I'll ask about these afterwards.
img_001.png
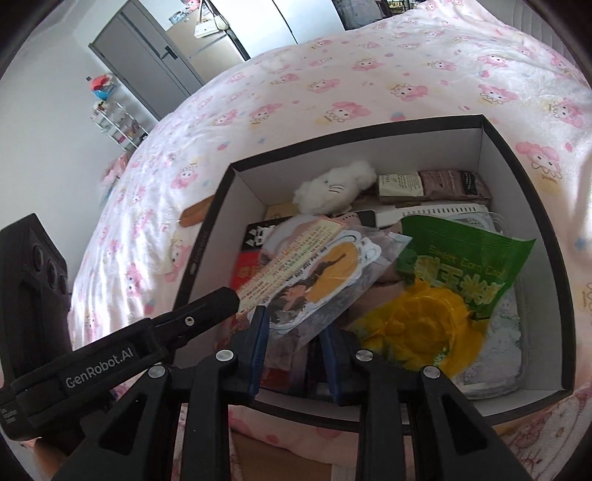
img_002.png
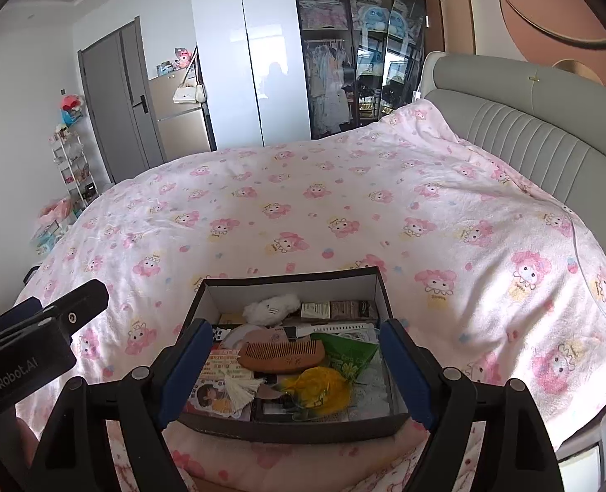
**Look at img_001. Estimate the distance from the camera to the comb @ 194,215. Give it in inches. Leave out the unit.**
15.3

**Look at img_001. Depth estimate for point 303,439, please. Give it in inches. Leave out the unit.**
6.8

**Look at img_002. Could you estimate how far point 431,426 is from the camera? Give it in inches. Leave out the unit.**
2.3

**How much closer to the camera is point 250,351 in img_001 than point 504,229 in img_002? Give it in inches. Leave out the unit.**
13.0

